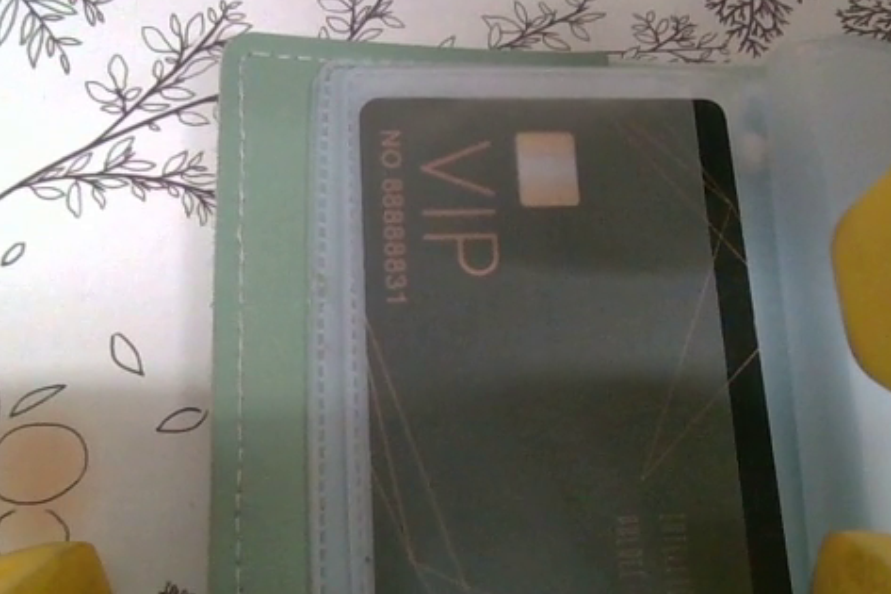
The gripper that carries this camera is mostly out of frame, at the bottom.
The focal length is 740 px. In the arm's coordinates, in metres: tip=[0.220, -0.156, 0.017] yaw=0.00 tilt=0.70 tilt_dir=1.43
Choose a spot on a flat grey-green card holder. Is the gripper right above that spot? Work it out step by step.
Flat grey-green card holder: at (270, 413)
Spot straight below the gripper: (461, 569)
Error right in the image ~ -0.025 m
Error up in the image ~ 0.020 m
Image right, in the arm's axes = (cos(yaw), sin(yaw)) = (cos(0.00), sin(0.00)) = (1.000, 0.000)
Image up, in the arm's axes = (-sin(yaw), cos(yaw)) = (0.000, 1.000)
Move = error right * image right + error up * image up = -0.025 * (1.000, 0.000) + 0.020 * (0.000, 1.000) = (-0.025, 0.020) m
Goal = tip + move = (0.220, -0.156) + (-0.025, 0.020) = (0.195, -0.136) m
Length of the move = sqrt((-0.025)**2 + 0.020**2) = 0.032 m
Lined up (within 0.02 m)? 0.032 >= 0.02, so no
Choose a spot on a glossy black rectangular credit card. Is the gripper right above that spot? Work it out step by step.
Glossy black rectangular credit card: at (571, 413)
Spot straight below the gripper: (461, 569)
Error right in the image ~ 0.014 m
Error up in the image ~ 0.020 m
Image right, in the arm's axes = (cos(yaw), sin(yaw)) = (cos(0.00), sin(0.00)) = (1.000, 0.000)
Image up, in the arm's axes = (-sin(yaw), cos(yaw)) = (0.000, 1.000)
Move = error right * image right + error up * image up = 0.014 * (1.000, 0.000) + 0.020 * (0.000, 1.000) = (0.014, 0.020) m
Goal = tip + move = (0.220, -0.156) + (0.014, 0.020) = (0.234, -0.136) m
Length of the move = sqrt(0.014**2 + 0.020**2) = 0.024 m
Lined up (within 0.02 m)? 0.024 >= 0.02, so no
